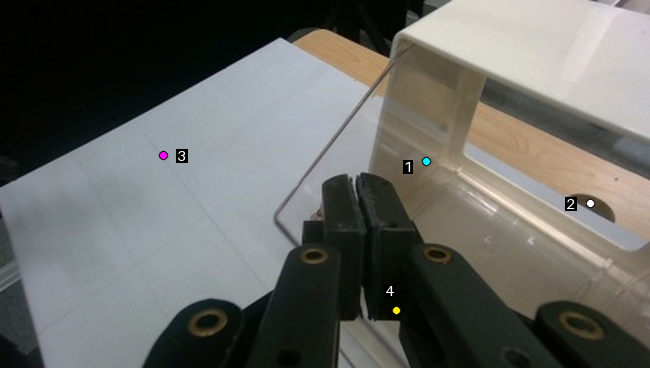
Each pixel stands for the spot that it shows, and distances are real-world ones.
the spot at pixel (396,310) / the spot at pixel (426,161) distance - 6.4 inches.
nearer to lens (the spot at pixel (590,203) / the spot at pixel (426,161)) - The spot at pixel (426,161).
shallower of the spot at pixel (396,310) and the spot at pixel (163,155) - The spot at pixel (396,310).
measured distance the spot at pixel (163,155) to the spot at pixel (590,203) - 21.1 inches.
